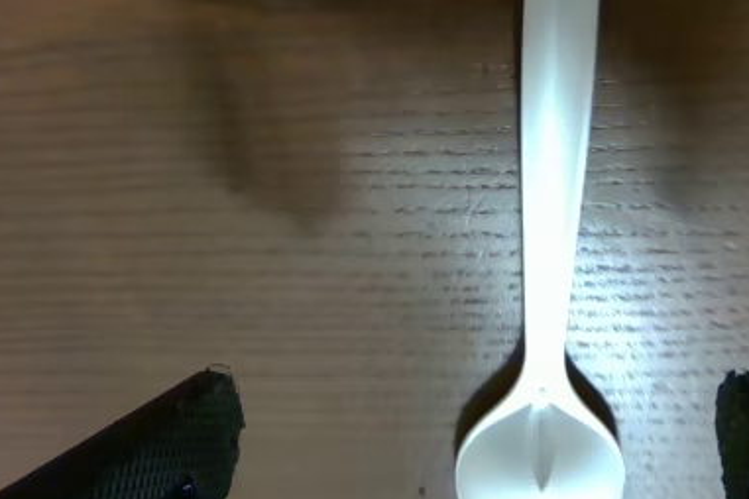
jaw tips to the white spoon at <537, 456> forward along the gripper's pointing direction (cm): 2.4
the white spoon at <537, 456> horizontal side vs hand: right
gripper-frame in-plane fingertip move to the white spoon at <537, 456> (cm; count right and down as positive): 1.5, 3.8
